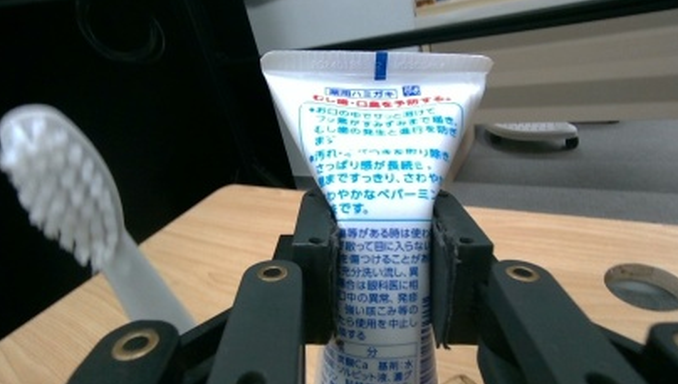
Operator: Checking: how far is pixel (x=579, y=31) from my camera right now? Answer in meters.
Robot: about 1.008 metres
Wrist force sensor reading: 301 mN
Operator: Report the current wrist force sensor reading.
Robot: The wrist force sensor reads 301 mN.
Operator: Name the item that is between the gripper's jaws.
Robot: A white tube with Japanese text
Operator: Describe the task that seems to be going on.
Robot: Gripping and handling a toothpaste tube
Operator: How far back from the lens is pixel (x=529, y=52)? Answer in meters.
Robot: about 1.096 metres
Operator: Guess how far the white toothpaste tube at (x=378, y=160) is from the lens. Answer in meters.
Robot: about 0.088 metres
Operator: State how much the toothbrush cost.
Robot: Can't tell its price from the photo
